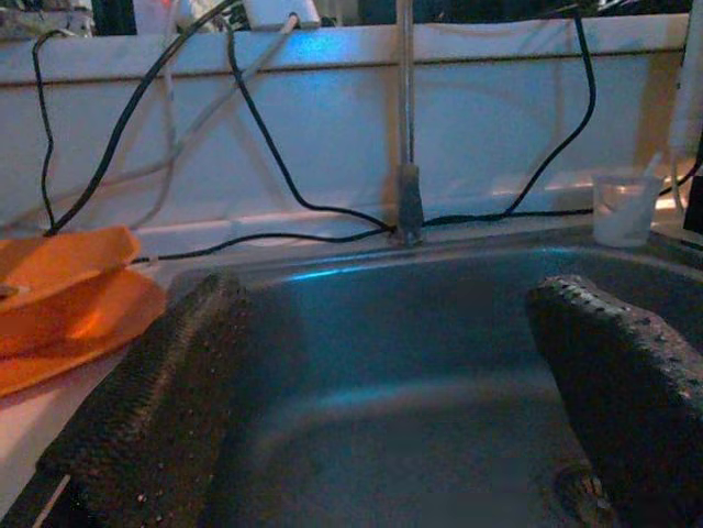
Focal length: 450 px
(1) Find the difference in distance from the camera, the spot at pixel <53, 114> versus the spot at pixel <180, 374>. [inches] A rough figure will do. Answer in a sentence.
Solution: Measured from the camera, the spot at pixel <53, 114> sits behind the spot at pixel <180, 374> by 14 in.
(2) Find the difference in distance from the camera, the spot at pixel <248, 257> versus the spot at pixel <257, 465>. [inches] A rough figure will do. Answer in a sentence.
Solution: Measured from the camera, the spot at pixel <248, 257> sits behind the spot at pixel <257, 465> by 3 in.
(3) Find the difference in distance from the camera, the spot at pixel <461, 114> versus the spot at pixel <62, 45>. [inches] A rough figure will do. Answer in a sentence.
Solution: Measured from the camera, the spot at pixel <461, 114> sits behind the spot at pixel <62, 45> by 4 in.
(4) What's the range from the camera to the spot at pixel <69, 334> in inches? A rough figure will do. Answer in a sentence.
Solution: The camera depth at the spot at pixel <69, 334> is 13 in.
